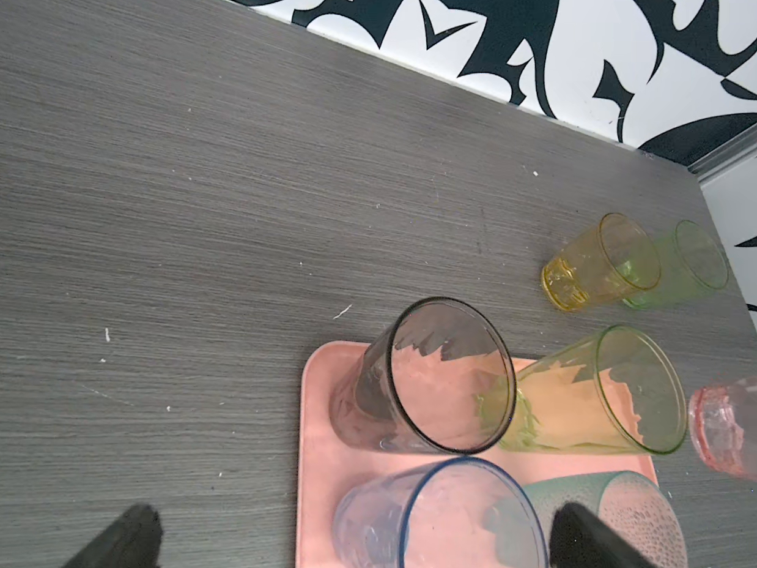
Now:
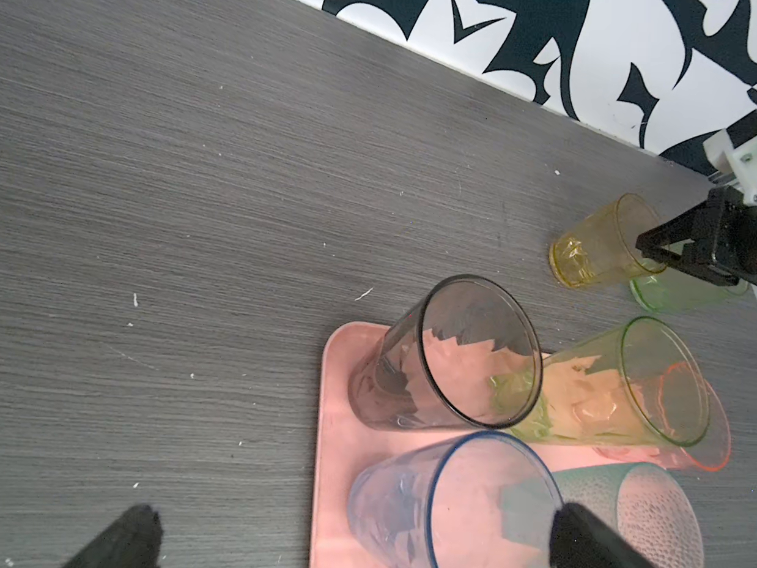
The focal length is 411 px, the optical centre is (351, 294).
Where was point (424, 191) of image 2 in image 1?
[401, 202]
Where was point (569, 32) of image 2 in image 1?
[541, 32]
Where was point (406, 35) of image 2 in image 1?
[378, 43]
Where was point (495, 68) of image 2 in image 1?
[469, 71]
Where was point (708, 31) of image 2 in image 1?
[679, 25]
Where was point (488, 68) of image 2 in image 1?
[462, 72]
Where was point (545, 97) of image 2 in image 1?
[521, 98]
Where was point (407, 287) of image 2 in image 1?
[387, 301]
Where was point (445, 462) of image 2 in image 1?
[418, 492]
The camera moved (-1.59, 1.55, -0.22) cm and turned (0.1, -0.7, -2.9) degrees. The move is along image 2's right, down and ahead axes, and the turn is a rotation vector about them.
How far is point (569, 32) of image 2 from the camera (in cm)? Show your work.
Match in image 1: (541, 32)
Lens distortion: small, but non-square pixels can throw off triangulation
Estimated depth ≈ 54.7 cm
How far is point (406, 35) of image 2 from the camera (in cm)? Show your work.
Match in image 1: (378, 43)
Lens distortion: small, but non-square pixels can throw off triangulation
Estimated depth ≈ 55.3 cm
